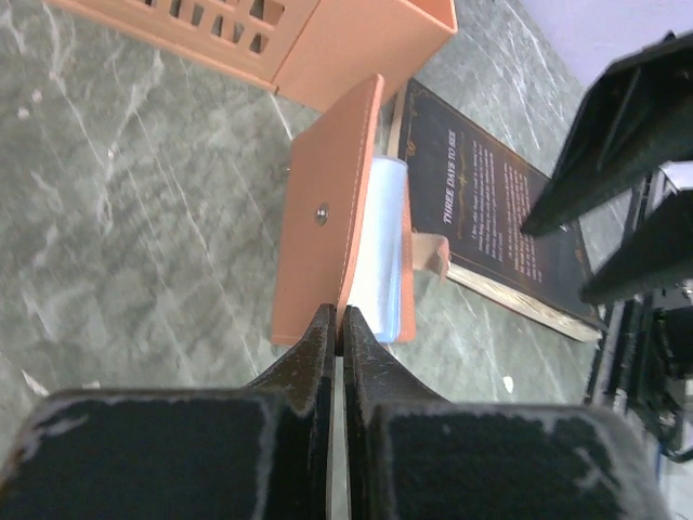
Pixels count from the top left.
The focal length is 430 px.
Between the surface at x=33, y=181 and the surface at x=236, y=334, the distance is 10.5 cm.
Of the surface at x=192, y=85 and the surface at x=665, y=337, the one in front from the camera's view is the surface at x=192, y=85.
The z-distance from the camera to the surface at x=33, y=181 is 17.2 cm.
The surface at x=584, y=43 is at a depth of 52.9 cm.
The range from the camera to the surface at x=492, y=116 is 38.4 cm.
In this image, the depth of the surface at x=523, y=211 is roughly 33.6 cm.
